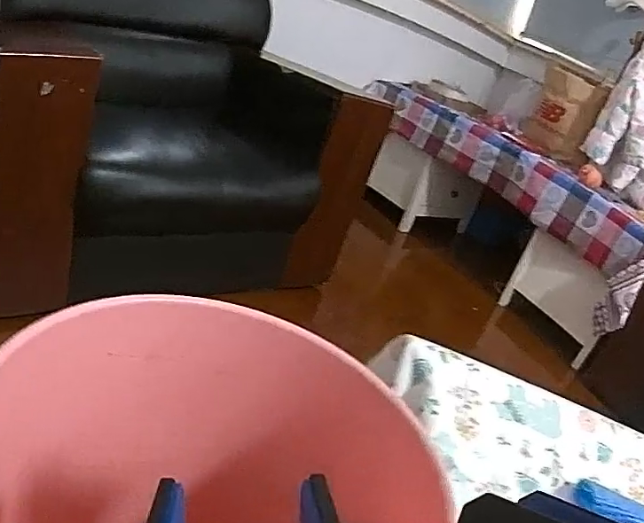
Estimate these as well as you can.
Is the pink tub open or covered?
open
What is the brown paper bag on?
the table with the checked cloth
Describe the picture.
A large pink tub sits in front of the gripper in a room with a black armchair, a table with a checked cloth and another with a floral cover.
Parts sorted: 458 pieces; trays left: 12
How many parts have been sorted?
458 pieces have been sorted.
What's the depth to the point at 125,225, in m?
The distance between the camera and the point at 125,225 comes out to 1.01 meters.
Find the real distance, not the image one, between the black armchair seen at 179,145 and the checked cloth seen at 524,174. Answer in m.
The actual distance between the black armchair seen at 179,145 and the checked cloth seen at 524,174 is close to 1.18 meters.
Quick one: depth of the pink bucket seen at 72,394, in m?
From the lens, the pink bucket seen at 72,394 is about 0.27 meters away.
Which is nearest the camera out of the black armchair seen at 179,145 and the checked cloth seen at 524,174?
Of the black armchair seen at 179,145 and the checked cloth seen at 524,174, the shallower in depth is the black armchair.
